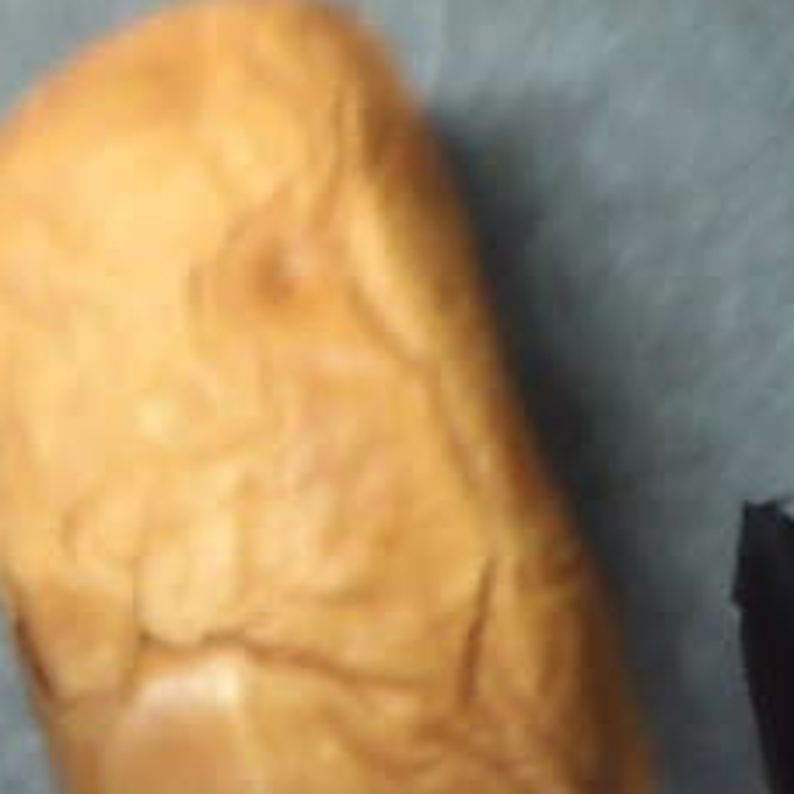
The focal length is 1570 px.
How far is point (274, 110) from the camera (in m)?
0.13
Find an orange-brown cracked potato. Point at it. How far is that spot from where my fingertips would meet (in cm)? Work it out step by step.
Where the fingertips would meet: pixel (313, 566), depth ≈ 12.3 cm
Orange-brown cracked potato: pixel (309, 610), depth ≈ 11.8 cm
Forward = object depth - fingertip depth = 11.8 - 12.3 = -0.5 cm
Right of the fingertips ≈ 0.0 cm
Down from the fingertips ≈ 0.2 cm
Total distance = sqrt(forward^2 + right^2 + down^2) = sqrt((-0.5)^2 + 0.0^2 + 0.2^2) = 0.5 cm
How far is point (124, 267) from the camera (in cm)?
12.8
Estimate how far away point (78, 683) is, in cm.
12.2
